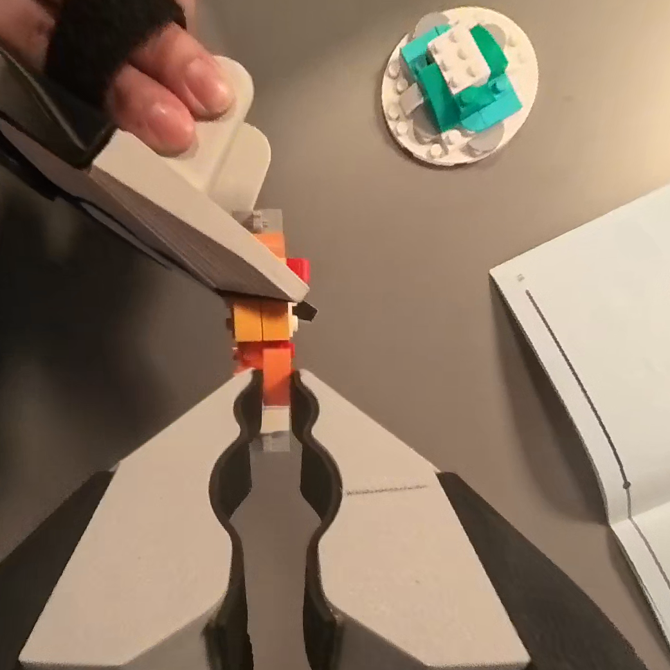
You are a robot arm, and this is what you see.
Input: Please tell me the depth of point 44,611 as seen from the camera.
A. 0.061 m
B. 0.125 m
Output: A
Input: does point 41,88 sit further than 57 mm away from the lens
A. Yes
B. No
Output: A
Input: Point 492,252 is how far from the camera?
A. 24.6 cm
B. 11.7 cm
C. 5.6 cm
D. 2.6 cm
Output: A
